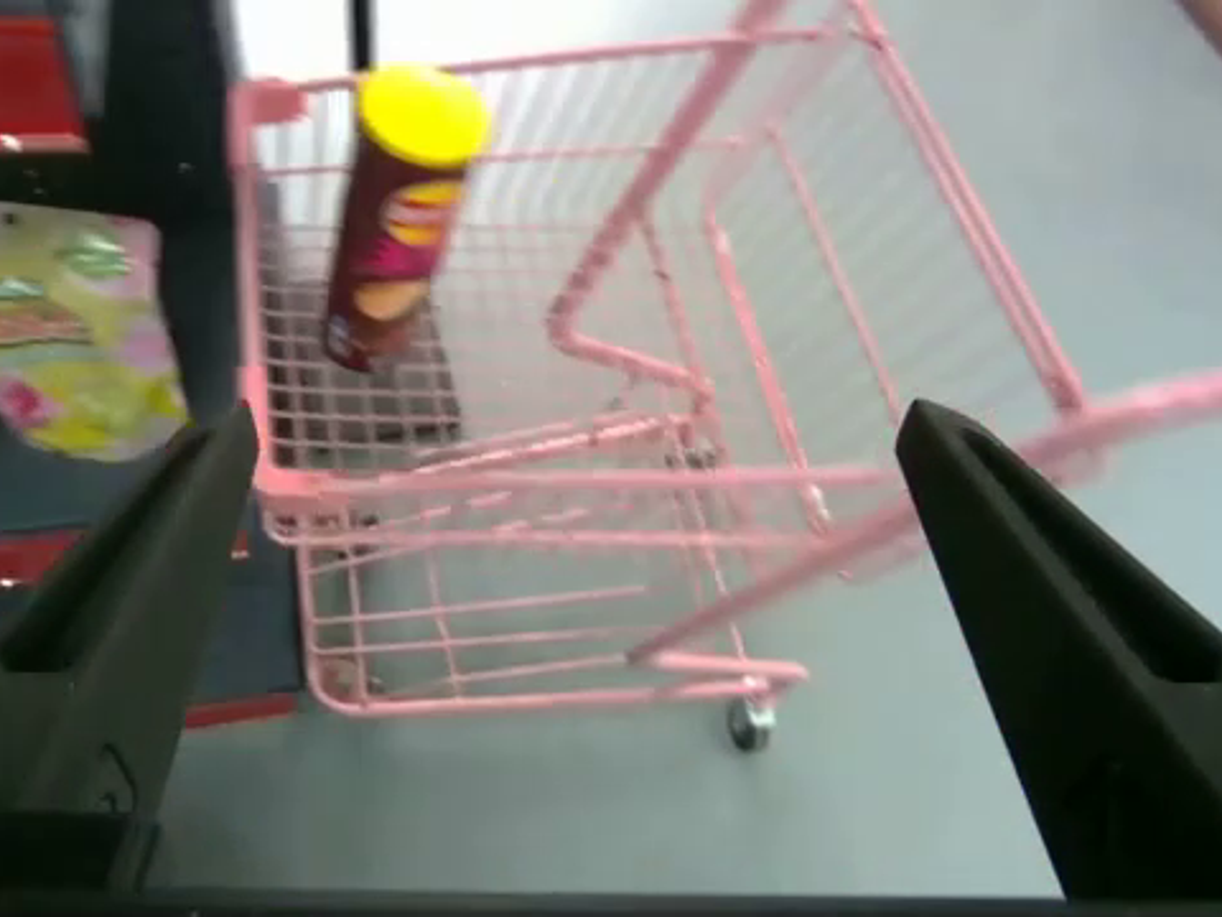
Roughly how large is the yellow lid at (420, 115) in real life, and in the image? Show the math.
Actual size ~ 6.7 cm
Endpoints: (359, 107), (487, 125)
Size in pixels = sqrt((487 - 359)**2 + (125 - 107)**2) = 129 px
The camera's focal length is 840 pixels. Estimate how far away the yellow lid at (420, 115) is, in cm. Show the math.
Depth = focal length * actual size / size in pixels = 840 * 6.7 / 129 = 43.6 cm
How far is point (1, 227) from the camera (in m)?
0.502
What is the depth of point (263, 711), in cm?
100.5
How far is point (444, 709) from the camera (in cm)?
102.4
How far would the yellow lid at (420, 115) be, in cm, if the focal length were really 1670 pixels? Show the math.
Depth = focal length * actual size / size in pixels = 1670 * 6.7 / 129 = 86.7 cm
